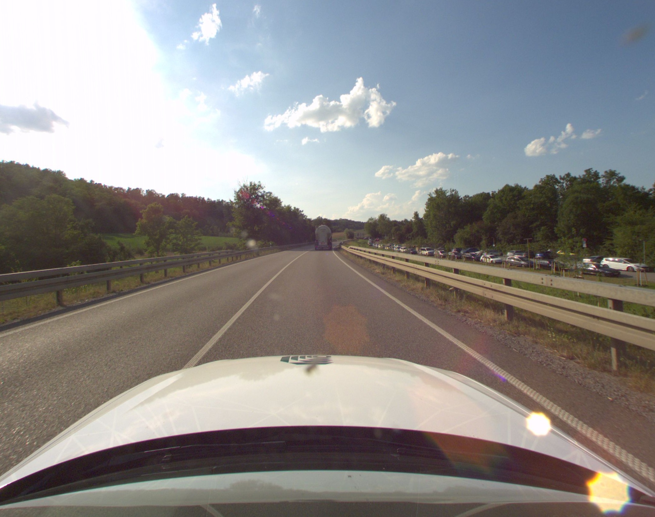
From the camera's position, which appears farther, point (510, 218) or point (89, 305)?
point (510, 218)

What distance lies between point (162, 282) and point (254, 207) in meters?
46.0

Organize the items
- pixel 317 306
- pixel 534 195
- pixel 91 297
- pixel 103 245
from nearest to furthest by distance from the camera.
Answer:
1. pixel 317 306
2. pixel 91 297
3. pixel 103 245
4. pixel 534 195

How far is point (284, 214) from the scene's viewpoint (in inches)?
2455

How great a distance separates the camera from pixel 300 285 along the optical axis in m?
10.1

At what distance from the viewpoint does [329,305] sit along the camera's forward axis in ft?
23.4

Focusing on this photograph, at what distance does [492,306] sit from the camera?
7359 millimetres

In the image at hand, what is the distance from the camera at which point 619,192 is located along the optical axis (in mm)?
67580

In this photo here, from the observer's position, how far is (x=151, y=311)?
6432mm

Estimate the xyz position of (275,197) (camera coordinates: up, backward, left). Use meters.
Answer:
(12.63, -63.32, 11.14)

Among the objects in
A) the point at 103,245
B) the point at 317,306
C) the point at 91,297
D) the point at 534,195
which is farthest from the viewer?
the point at 534,195

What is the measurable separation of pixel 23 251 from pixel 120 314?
85.8 meters

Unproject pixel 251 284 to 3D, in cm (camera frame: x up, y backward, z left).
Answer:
(-87, -1044, 262)

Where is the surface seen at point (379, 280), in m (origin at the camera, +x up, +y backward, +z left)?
(-0.76, -11.49, -1.83)

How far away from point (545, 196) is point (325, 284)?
85.3 metres

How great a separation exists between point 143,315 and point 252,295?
9.20ft

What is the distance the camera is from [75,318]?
19.2ft

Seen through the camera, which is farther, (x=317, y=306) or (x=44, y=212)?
(x=44, y=212)

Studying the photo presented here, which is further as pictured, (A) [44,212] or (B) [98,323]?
(A) [44,212]

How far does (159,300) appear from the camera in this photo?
7.69 meters

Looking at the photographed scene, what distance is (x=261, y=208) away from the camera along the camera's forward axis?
55.1 meters

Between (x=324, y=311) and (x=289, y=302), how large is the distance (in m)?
1.28

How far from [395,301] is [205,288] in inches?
230
